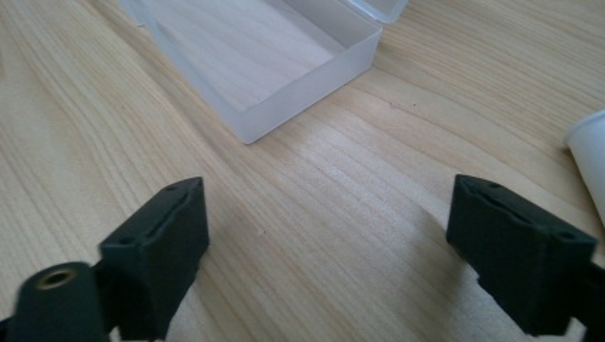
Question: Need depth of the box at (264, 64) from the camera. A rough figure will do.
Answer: 14cm

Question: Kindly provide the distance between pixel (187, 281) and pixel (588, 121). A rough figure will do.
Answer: 13cm

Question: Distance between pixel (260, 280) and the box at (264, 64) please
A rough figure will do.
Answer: 9cm

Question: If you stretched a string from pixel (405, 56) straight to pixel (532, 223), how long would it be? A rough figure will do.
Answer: 10cm

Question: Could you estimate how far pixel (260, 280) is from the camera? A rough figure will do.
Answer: 9cm

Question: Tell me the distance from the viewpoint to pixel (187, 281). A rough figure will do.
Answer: 7cm

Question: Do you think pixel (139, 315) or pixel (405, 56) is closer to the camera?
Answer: pixel (139, 315)

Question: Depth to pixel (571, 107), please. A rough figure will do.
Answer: 13cm

